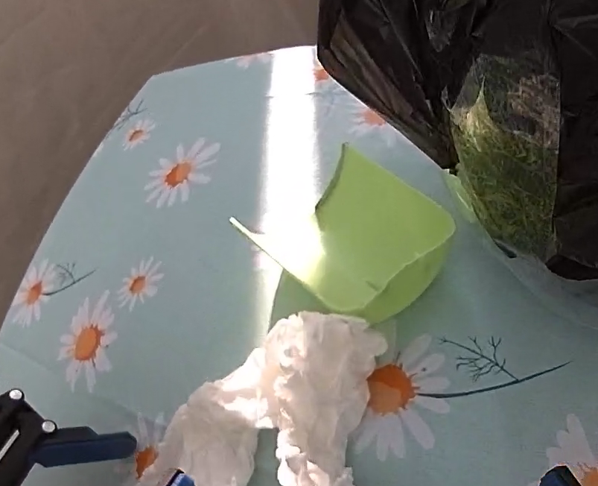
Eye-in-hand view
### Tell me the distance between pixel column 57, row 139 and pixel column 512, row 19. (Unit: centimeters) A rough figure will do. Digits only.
66

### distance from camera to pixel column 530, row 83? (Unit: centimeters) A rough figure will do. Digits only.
8

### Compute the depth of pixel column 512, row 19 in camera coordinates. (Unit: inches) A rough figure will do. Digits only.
3

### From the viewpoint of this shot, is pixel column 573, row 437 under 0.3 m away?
yep

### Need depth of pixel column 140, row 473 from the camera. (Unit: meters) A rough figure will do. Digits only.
0.21

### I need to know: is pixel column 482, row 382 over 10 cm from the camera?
yep

